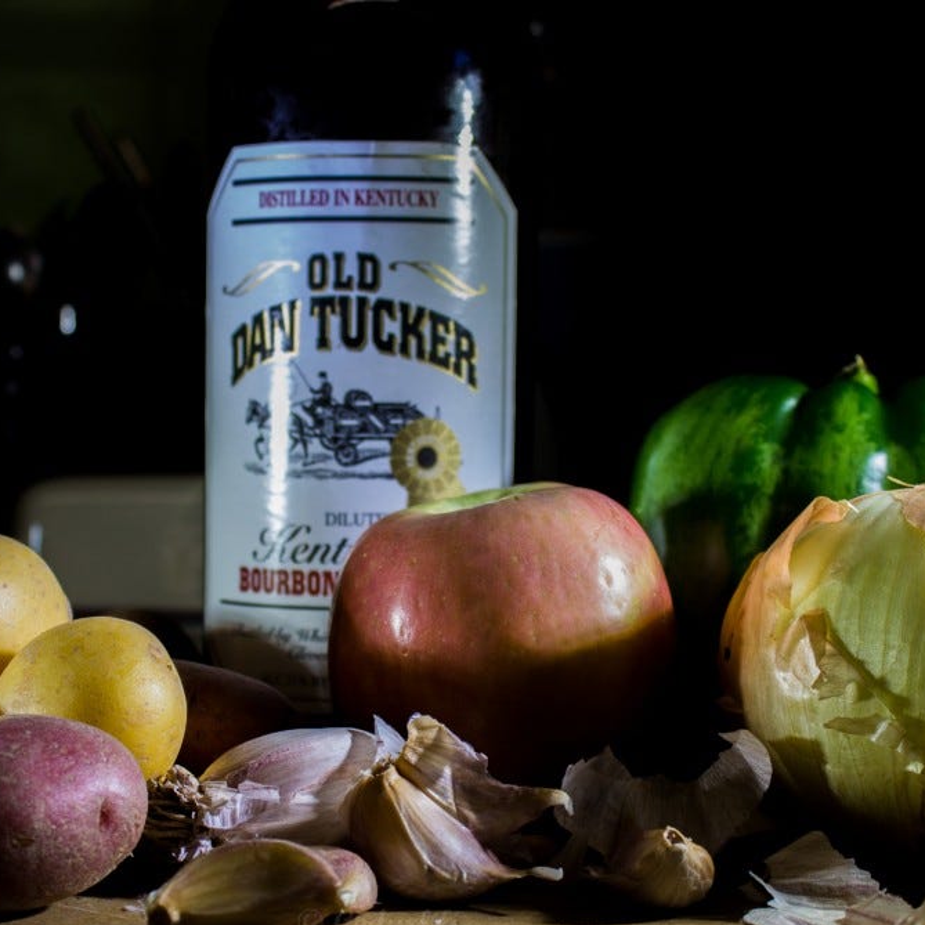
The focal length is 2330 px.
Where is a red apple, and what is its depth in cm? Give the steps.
Location: (503, 624)
Edge pixels: (331, 621), (674, 629)
Apparent size = sqrt((674 - 331)^2 + (629 - 621)^2) = 343 px
Physical size: about 8.0 cm
Distance = focal length * physical size / apparent size = 2330 * 8.0 / 343 = 54.3 cm
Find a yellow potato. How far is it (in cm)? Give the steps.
Location: (101, 686)
Edge pixels: (15, 656), (185, 714)
Apparent size = sqrt((185 - 15)^2 + (714 - 656)^2) = 180 px
Physical size: about 3.9 cm
Distance = focal length * physical size / apparent size = 2330 * 3.9 / 180 = 50.5 cm
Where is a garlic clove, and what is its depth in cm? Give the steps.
Location: (260, 889)
Edge pixels: (141, 907), (374, 878)
Apparent size = sqrt((374 - 141)^2 + (907 - 878)^2) = 235 px
Physical size: about 4.5 cm
Distance = focal length * physical size / apparent size = 2330 * 4.5 / 235 = 44.6 cm
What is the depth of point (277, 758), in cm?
50.3
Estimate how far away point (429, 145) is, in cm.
63.0
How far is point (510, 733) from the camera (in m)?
0.54
